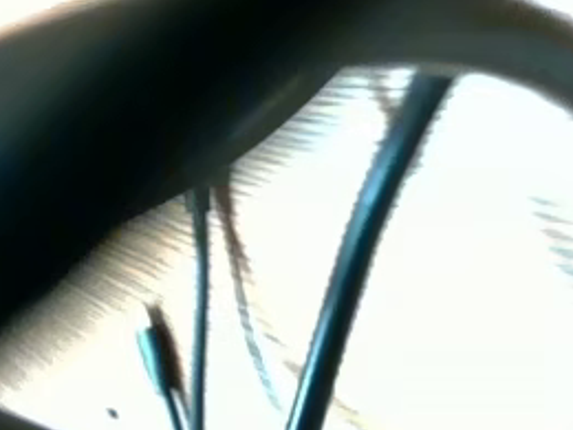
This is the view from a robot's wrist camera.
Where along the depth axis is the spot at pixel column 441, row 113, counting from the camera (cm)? Maybe 13.8 centimeters.
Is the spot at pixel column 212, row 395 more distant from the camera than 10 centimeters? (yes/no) yes
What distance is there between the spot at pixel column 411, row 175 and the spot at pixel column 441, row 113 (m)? Roughly 0.014 meters.
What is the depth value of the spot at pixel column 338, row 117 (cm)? It's roughly 15.8 centimeters from the lens.
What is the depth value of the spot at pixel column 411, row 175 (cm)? Approximately 14.5 centimeters.
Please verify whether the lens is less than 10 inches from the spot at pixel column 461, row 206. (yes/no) yes
